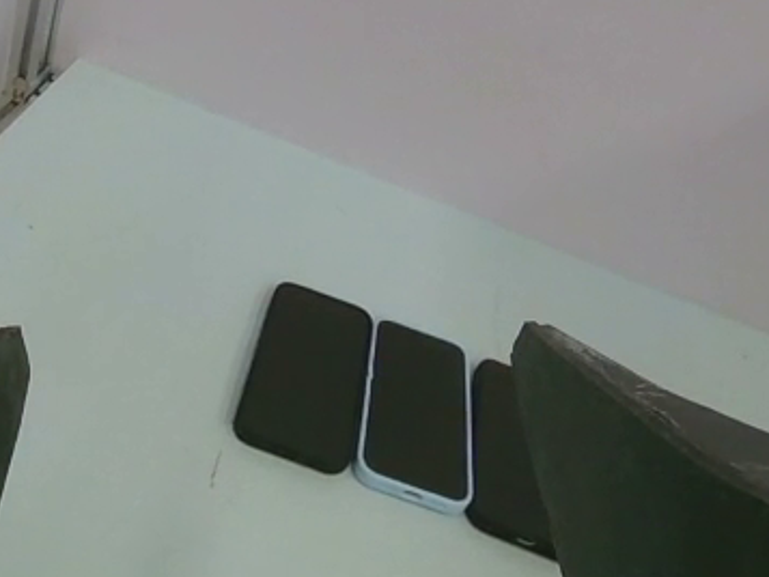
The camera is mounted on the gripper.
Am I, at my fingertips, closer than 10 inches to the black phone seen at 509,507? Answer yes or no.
No
